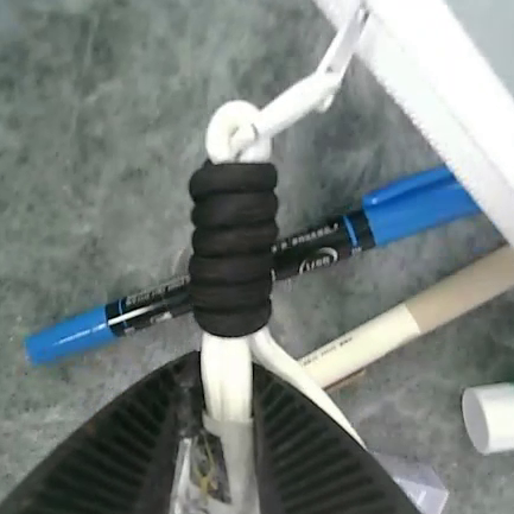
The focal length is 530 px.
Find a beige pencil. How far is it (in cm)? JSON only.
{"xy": [424, 313], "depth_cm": 15.2}
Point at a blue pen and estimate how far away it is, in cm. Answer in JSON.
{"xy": [148, 306], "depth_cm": 14.9}
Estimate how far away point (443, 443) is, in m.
0.174
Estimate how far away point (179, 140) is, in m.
0.142
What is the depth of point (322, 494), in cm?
8.9
